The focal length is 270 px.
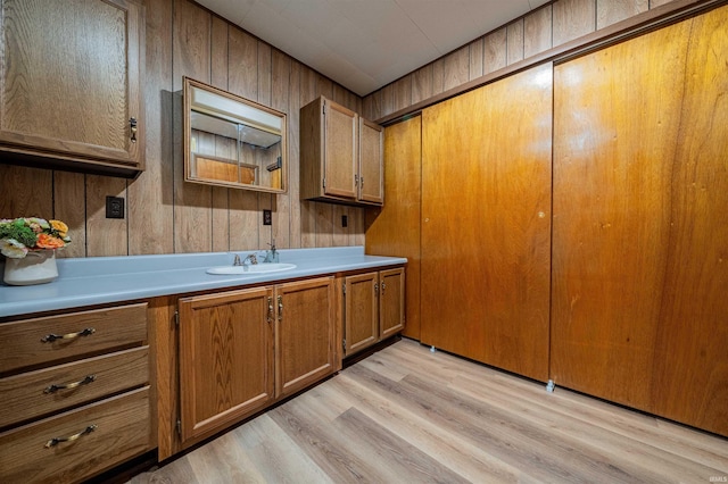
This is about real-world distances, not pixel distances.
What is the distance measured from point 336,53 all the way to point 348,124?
1.78 feet

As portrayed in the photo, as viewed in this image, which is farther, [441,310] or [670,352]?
[441,310]

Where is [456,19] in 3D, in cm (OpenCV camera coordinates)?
(63, -152, 184)

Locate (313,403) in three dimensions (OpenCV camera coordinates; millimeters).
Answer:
(-303, 969, 1604)

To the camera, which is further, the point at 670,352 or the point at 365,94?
the point at 365,94

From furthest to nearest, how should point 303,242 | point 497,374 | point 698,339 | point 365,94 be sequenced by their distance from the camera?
point 365,94
point 303,242
point 497,374
point 698,339

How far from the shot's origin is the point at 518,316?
1.84 meters

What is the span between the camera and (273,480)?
1.11 metres

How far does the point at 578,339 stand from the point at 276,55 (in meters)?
2.91

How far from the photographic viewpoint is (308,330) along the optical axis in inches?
66.1

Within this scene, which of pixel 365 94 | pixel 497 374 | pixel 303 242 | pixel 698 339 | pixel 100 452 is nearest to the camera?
pixel 100 452

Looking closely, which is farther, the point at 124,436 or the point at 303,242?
the point at 303,242

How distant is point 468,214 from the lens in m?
2.06

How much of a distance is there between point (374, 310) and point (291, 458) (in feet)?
3.69

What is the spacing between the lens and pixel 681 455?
122 cm

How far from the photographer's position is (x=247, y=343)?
4.54 ft

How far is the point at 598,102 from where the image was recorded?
1.54 meters

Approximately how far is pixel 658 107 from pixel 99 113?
2.70 meters

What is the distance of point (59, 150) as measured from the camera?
1.10m

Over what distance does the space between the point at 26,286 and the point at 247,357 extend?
3.03 ft

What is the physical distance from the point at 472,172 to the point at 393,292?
3.84 ft

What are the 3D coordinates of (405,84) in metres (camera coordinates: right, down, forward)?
(0.38, -1.46, 2.48)

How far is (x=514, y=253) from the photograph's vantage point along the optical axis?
72.7 inches
